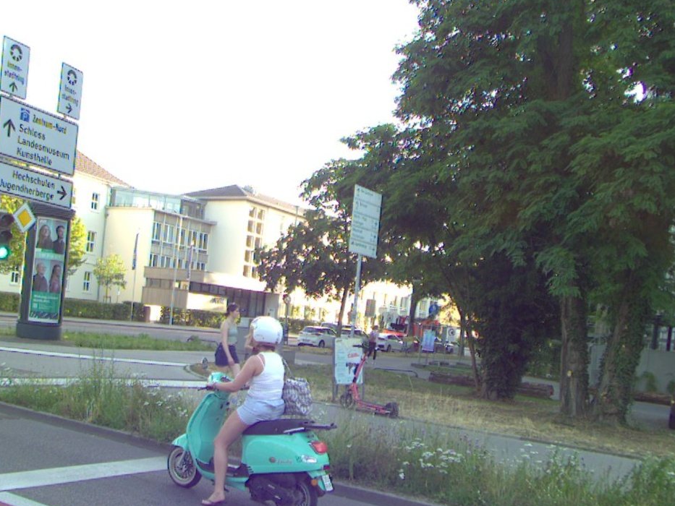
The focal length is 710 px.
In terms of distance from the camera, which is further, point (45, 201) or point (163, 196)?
point (163, 196)

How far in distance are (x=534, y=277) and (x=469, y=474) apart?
12.9 metres

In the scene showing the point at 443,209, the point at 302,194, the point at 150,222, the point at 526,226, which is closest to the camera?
the point at 526,226

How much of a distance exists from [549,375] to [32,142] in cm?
2952

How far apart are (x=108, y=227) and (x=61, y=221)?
174 feet

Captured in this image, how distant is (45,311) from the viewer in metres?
22.9

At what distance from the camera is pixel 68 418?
9302 mm

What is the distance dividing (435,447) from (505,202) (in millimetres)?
8958

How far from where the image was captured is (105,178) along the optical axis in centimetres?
7558

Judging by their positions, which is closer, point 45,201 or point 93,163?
point 45,201

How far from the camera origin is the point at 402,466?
7.85 metres

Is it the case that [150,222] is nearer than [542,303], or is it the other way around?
[542,303]

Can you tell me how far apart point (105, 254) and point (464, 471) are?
7125 cm

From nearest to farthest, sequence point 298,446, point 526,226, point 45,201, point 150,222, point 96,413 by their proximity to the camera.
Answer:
point 298,446
point 96,413
point 45,201
point 526,226
point 150,222

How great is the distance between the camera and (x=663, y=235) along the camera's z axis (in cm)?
1535

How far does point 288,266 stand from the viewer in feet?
126

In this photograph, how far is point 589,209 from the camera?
1374 cm

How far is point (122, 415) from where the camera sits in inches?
363

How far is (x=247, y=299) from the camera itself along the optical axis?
74501 millimetres

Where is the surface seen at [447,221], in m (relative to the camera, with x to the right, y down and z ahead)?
(2.94, -0.78, 20.45)

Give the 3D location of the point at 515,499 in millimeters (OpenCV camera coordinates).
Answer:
(1735, 2342, 7119)

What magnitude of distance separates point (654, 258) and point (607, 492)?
28.7ft

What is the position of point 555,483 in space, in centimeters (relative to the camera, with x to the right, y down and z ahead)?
(218, 225, 736)
